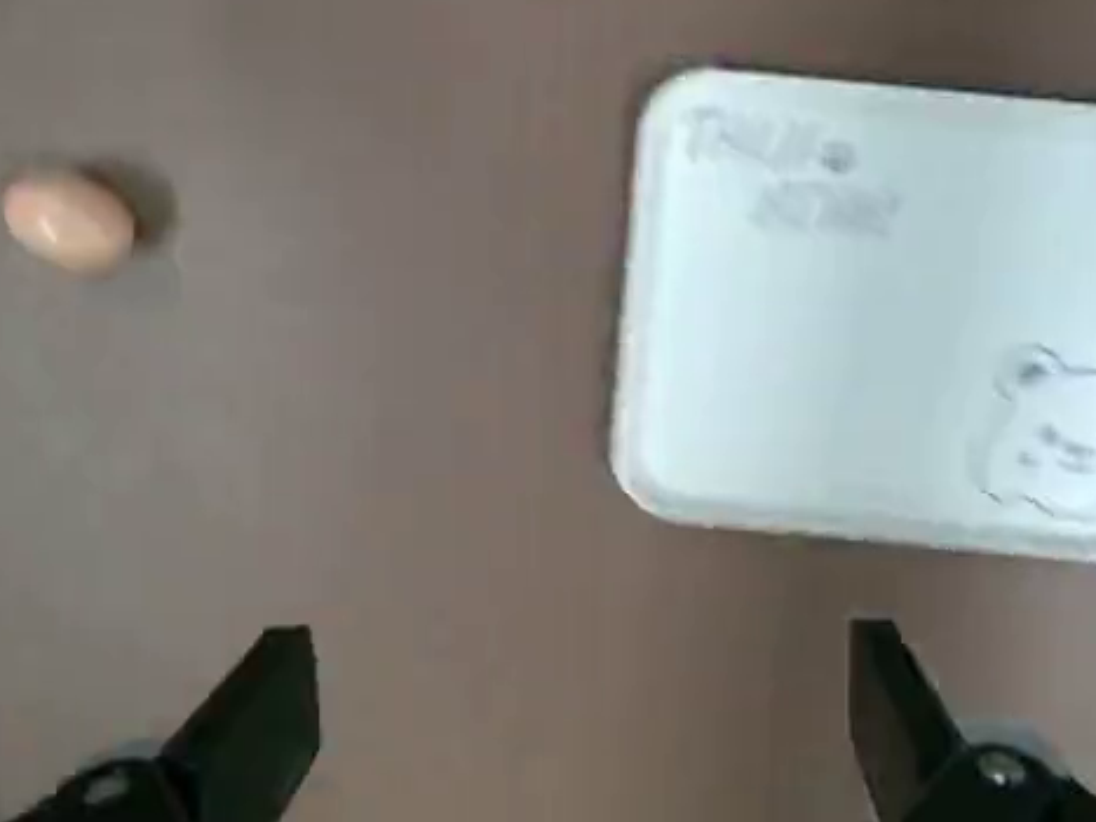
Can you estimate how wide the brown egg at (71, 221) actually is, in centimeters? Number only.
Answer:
4.2
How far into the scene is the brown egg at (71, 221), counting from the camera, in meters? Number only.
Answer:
0.427
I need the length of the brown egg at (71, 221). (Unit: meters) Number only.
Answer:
0.063
